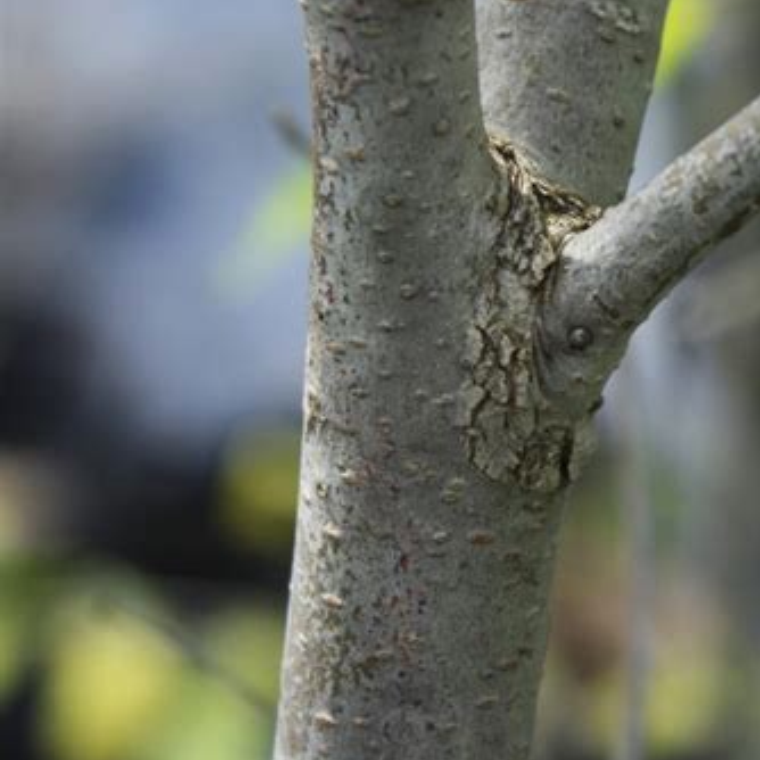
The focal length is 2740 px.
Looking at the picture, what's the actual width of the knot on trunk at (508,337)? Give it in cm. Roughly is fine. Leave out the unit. 2
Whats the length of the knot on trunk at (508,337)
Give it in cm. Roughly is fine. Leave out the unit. 5
